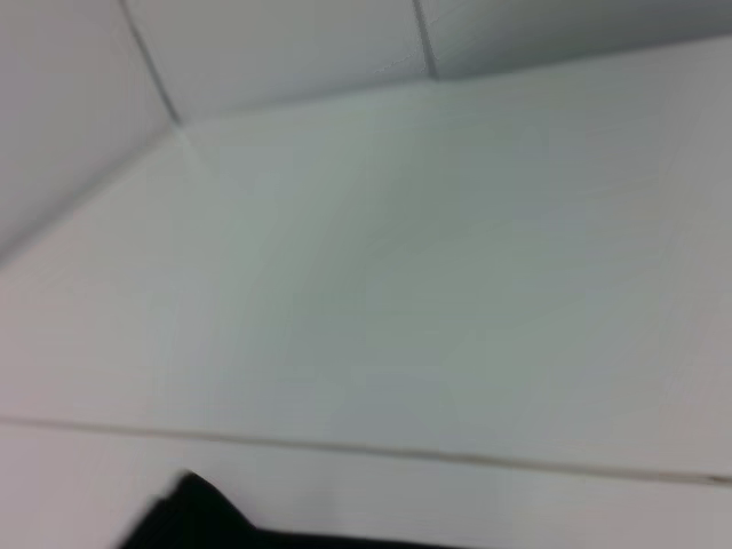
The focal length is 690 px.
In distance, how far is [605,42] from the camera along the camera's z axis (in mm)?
799

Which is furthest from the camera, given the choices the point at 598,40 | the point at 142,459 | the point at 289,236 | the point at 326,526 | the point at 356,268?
the point at 598,40

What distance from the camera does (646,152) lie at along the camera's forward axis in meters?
0.565

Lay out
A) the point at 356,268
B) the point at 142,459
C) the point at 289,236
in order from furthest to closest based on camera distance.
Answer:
1. the point at 289,236
2. the point at 356,268
3. the point at 142,459

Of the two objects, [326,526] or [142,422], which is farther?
[142,422]

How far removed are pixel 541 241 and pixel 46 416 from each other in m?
0.377

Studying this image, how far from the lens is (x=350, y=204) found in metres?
0.645

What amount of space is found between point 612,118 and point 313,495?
0.450m

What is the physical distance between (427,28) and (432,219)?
1.228 feet

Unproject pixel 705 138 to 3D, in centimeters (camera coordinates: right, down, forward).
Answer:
(26.4, -11.0, 55.6)

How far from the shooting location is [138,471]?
42.2 cm

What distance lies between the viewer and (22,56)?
0.835 metres

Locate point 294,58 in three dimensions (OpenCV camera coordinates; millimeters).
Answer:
(-104, -290, 926)

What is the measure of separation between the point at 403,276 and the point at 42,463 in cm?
27.4

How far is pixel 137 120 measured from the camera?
990 mm

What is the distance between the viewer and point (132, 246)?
714 millimetres

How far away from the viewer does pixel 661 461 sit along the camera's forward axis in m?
0.319

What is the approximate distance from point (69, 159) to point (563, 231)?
67.1cm

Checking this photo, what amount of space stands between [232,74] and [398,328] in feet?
2.080

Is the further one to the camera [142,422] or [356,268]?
[356,268]

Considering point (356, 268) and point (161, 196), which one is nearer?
point (356, 268)

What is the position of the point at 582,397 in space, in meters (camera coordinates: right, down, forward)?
(0.110, 0.063, 0.365)

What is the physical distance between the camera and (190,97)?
1.013 metres
